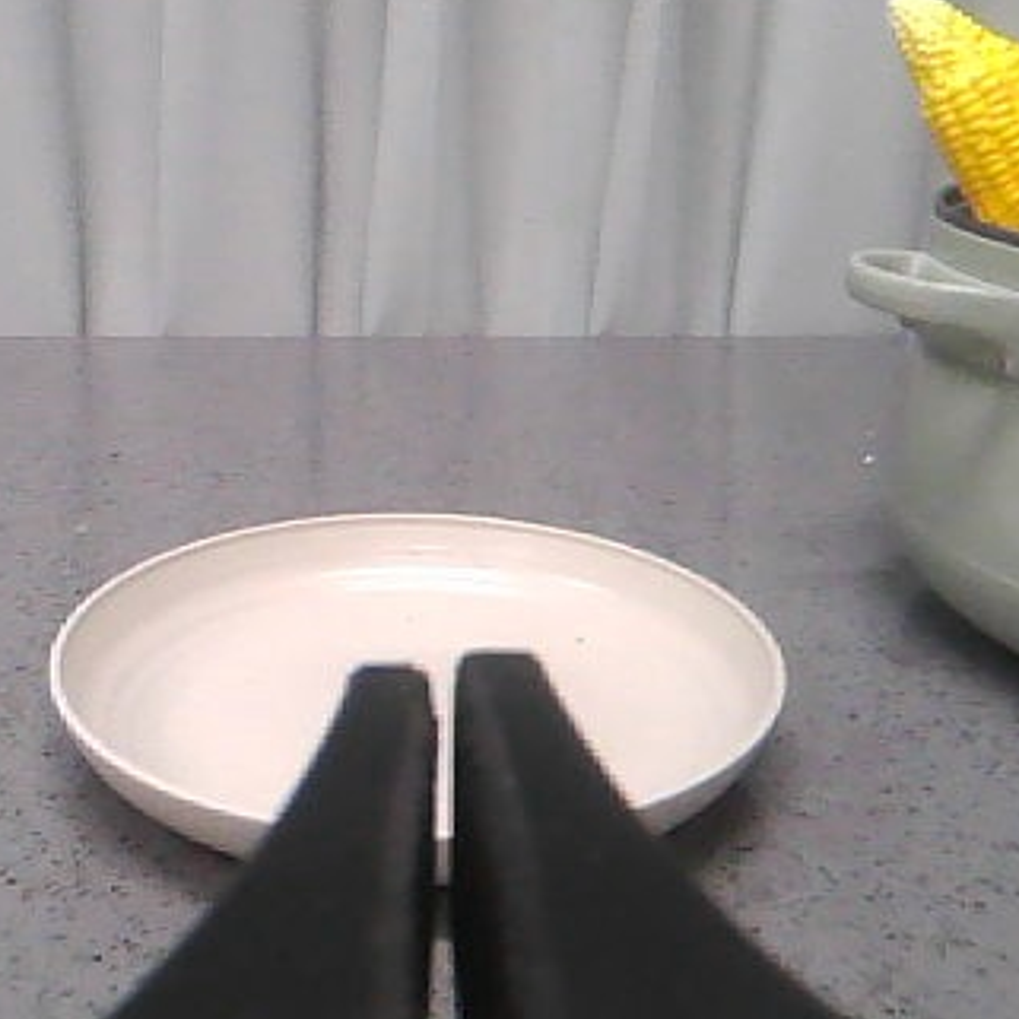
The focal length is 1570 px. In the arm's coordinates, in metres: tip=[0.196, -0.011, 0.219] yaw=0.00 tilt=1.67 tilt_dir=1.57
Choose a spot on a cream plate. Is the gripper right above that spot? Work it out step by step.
Cream plate: pixel (201, 671)
Spot straight below the gripper: below the image
Offset right in the image ~ -0.061 m
Offset up in the image ~ 0.290 m
Image right, in the arm's axes = (cos(yaw), sin(yaw)) = (cos(0.00), sin(0.00)) = (1.000, 0.000)
Image up, in the arm's axes = (-sin(yaw), cos(yaw)) = (0.000, 1.000)
Move = offset right * image right + offset up * image up = -0.061 * (1.000, 0.000) + 0.290 * (0.000, 1.000) = (-0.061, 0.290) m
New position = tip + move = (0.196, -0.011) + (-0.061, 0.290) = (0.135, 0.279) m
Distance to move = sqrt((-0.061)**2 + 0.290**2) = 0.296 m
Lined up (within 0.02 m)? 0.296 >= 0.02, so no
